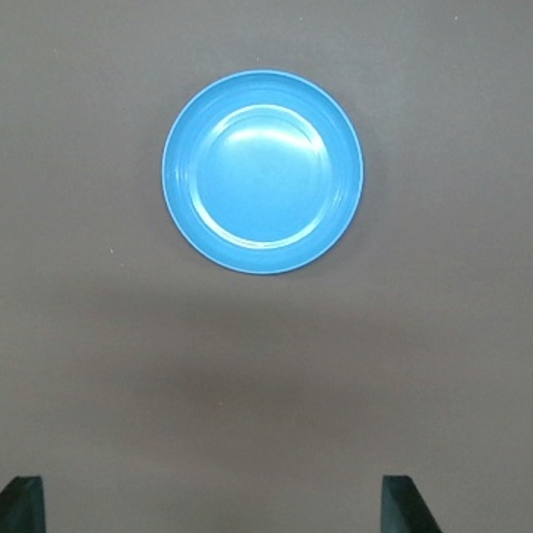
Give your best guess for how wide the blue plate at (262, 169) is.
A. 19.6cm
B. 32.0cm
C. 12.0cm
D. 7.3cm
A. 19.6cm
